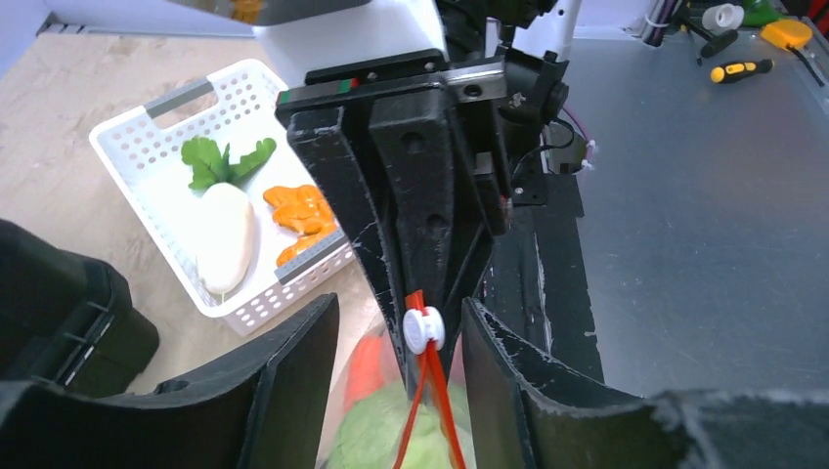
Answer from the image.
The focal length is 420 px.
Question: Tell me how far the end effector's fingertips are from the white radish at x=224, y=234. A rough figure will do.
Answer: 34 centimetres

Question: Need the left-right offset of the slider at x=423, y=329 wrt the fingertips. A rough figure will do.
Answer: 1 centimetre to the right

